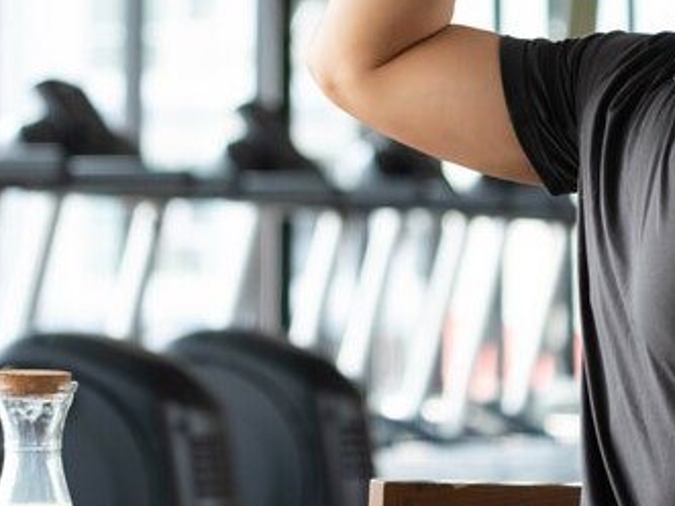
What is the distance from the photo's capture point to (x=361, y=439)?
4.52 m

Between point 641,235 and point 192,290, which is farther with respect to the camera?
point 192,290

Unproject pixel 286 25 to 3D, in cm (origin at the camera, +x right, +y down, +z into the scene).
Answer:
(-17, -76, 812)

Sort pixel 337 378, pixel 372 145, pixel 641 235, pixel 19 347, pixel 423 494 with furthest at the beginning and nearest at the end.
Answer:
pixel 372 145, pixel 337 378, pixel 19 347, pixel 423 494, pixel 641 235

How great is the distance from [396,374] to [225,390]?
4.71 m

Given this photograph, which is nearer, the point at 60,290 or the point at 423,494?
the point at 423,494

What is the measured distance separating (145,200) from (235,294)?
3.02 feet

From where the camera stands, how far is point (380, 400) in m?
8.43

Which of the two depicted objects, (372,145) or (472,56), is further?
(372,145)

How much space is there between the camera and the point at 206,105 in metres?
7.86

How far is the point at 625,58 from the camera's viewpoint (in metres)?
1.81

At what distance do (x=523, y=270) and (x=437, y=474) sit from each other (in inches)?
123

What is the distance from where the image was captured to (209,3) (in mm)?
7834

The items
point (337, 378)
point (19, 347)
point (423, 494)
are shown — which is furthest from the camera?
point (337, 378)

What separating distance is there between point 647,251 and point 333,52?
1.39ft

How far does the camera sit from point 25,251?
18.3 feet

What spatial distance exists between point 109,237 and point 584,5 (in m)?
2.74

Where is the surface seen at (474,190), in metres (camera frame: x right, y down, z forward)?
(0.42, -0.19, 7.42)

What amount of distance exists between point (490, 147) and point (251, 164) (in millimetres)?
4331

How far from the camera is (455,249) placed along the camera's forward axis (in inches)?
328

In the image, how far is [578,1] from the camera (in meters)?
9.33

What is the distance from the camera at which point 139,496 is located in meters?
3.61

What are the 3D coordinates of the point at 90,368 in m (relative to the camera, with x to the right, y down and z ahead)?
(-0.37, 0.17, 3.66)
